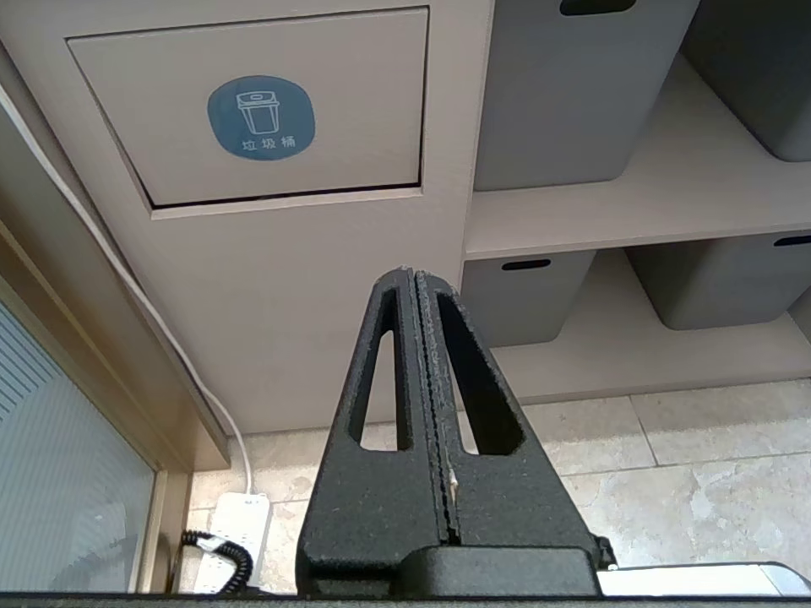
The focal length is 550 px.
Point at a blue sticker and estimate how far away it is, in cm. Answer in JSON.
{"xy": [261, 116], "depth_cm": 52.3}
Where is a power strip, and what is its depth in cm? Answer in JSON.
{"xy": [242, 509], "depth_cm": 93.0}
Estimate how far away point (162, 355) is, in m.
0.75
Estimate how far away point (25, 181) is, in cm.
49.6
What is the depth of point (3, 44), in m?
0.43
